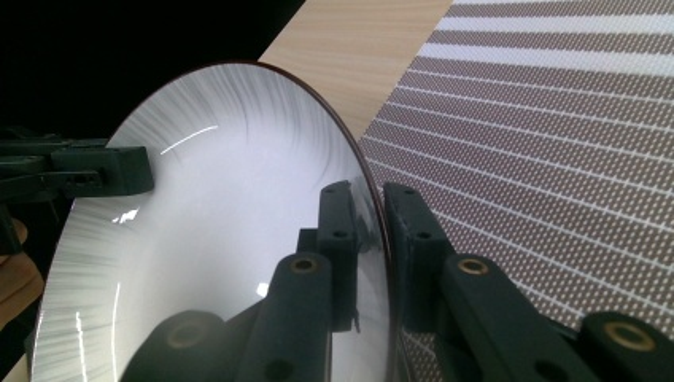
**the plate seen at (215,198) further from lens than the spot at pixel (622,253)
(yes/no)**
yes

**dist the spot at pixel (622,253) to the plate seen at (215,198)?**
17.0 centimetres

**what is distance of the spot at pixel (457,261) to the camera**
7.2 centimetres

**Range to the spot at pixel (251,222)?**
16.8 centimetres

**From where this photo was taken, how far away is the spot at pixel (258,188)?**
16.7 centimetres

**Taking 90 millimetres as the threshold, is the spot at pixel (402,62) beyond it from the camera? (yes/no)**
yes

